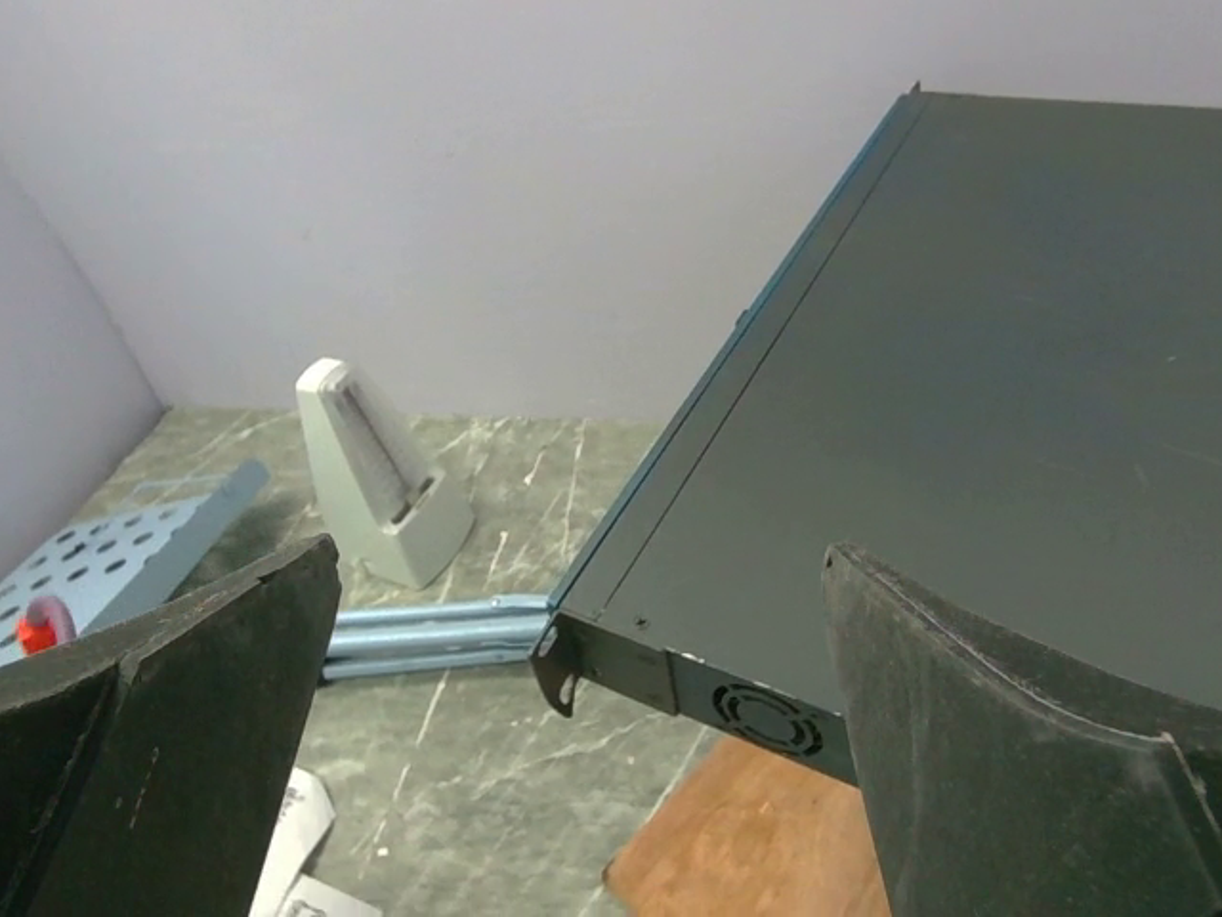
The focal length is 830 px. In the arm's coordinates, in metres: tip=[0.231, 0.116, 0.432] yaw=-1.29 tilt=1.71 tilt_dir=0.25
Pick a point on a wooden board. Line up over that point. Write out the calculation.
Wooden board: pixel (751, 845)
Going straight down, the gripper lands at: (668, 835)
Error right in the picture ≈ 0.013 m
Error up in the picture ≈ 0.122 m
Picture right, in the arm's axes = (cos(yaw), sin(yaw)) = (cos(-1.29), sin(-1.29)) = (0.277, -0.961)
Picture up, in the arm's axes = (-sin(yaw), cos(yaw)) = (0.961, 0.277)
Move = error right · picture right + error up · picture up = 0.013 · (0.277, -0.961) + 0.122 · (0.961, 0.277) = (0.121, 0.021) m
Goal = tip + move = (0.231, 0.116) + (0.121, 0.021) = (0.352, 0.137) m
Distance to move = √(0.121² + 0.021²) = 0.123 m
Lined up to begin with (within 0.02 m)? 0.123 ≥ 0.02, so no
